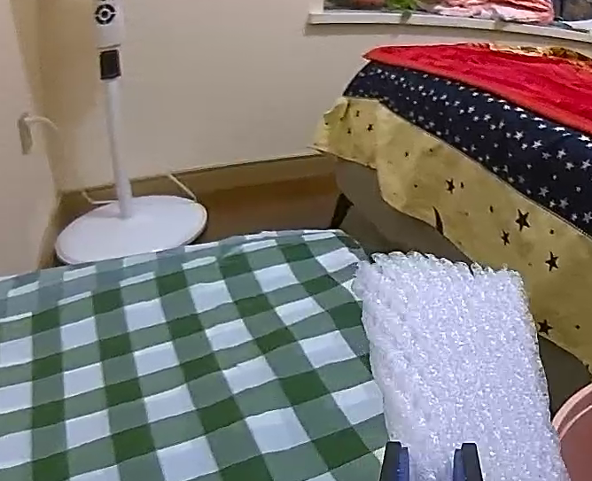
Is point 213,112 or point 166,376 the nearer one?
point 166,376

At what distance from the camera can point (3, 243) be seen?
90.3cm

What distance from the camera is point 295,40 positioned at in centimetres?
148.0

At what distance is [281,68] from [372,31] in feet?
0.95

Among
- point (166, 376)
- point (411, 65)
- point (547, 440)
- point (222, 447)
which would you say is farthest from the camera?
point (411, 65)

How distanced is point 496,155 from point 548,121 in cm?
8.3

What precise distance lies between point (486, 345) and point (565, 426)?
23.9 centimetres

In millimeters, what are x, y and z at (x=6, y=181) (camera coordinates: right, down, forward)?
(-579, -134, 969)

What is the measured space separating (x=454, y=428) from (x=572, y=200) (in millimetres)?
464

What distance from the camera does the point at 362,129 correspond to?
106.5cm

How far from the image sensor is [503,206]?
0.63 meters

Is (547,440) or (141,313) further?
(141,313)

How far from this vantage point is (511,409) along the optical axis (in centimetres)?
13.2

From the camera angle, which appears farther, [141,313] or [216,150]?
[216,150]

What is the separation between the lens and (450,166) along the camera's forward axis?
74.7 cm

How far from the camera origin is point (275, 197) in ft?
5.02

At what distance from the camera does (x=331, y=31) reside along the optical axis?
1.49 meters

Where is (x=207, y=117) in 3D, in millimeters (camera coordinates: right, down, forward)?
(-256, -345, 1501)

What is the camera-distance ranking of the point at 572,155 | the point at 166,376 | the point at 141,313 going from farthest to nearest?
the point at 572,155
the point at 141,313
the point at 166,376

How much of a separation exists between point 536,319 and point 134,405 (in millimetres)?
433

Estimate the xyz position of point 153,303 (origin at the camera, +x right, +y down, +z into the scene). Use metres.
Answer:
(-0.123, 0.050, 0.455)

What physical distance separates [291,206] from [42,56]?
0.82m

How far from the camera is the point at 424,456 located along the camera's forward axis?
0.389 ft
